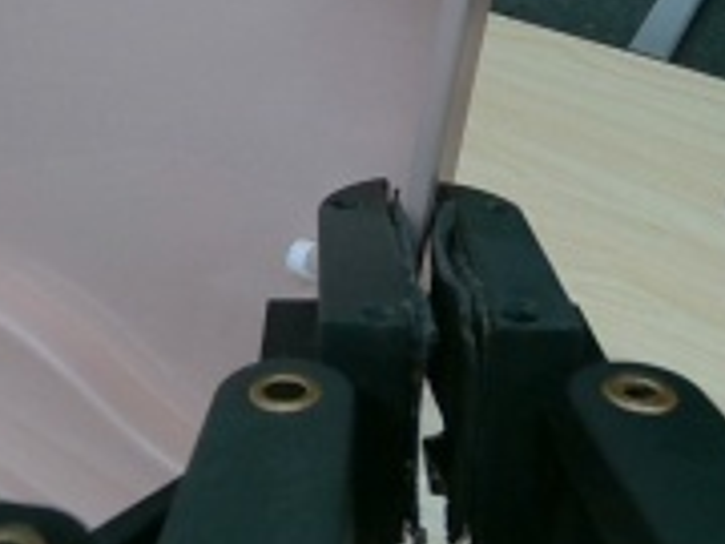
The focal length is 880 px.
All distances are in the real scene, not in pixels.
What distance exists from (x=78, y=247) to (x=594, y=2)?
59.73 inches

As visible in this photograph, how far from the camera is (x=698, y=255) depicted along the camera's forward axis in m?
0.394

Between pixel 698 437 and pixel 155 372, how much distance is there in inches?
5.55

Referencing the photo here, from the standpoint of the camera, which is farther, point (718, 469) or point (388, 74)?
point (388, 74)

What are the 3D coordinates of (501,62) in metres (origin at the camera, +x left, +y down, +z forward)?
(-0.077, -0.117, 0.480)

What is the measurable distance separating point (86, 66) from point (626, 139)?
0.333 metres

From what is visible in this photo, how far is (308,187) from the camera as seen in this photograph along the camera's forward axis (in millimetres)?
148

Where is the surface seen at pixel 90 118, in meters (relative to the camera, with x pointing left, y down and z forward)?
(0.054, -0.031, 0.172)

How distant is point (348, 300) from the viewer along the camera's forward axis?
0.081 m

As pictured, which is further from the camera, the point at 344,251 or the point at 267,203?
the point at 267,203

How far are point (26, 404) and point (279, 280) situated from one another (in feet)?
0.247

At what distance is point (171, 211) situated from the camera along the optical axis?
17.1cm

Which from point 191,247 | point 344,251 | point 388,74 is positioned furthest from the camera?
point 191,247

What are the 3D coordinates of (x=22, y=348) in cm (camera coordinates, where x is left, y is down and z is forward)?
(7.7, 1.7, 19.7)

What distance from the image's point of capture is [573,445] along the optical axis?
0.235 ft

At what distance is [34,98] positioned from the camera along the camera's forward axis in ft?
0.578

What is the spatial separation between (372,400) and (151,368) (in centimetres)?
12.1

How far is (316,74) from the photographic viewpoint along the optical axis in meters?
0.134

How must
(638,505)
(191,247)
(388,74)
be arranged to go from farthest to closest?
(191,247)
(388,74)
(638,505)

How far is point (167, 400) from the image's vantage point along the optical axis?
0.622 ft

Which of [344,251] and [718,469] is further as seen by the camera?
[344,251]

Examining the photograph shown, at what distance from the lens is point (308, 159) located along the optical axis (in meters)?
0.145

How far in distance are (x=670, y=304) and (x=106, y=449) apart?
263mm
